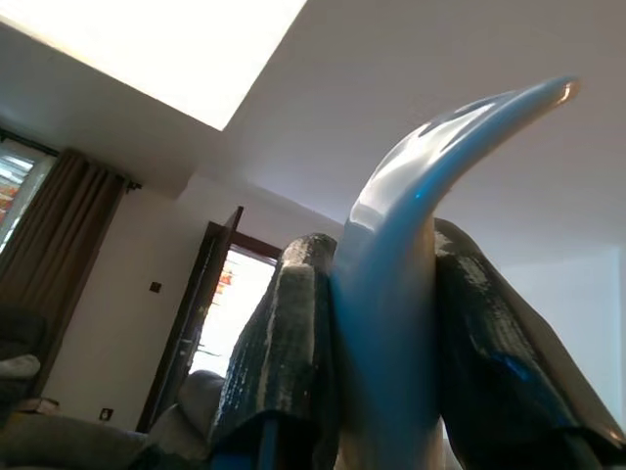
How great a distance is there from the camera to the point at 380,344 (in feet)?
0.216

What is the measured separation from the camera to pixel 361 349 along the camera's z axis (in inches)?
2.62

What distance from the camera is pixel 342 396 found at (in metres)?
0.069

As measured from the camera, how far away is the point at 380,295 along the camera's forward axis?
65 mm

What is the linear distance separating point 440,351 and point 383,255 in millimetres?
19

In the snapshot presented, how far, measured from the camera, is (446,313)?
64 mm

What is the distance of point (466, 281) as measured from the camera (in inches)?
2.51

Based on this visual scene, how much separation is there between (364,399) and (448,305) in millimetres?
22

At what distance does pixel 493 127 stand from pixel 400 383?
0.045m

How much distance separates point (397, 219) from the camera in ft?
0.207

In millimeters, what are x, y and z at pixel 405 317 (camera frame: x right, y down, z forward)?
(15, 14, 65)

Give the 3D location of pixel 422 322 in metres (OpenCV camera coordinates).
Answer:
(0.018, 0.015, 0.066)

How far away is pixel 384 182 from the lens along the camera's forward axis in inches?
2.71

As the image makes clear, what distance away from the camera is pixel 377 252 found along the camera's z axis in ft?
0.210

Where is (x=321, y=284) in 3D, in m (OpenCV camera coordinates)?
(0.001, 0.009, 0.069)

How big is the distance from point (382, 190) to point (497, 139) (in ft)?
0.067
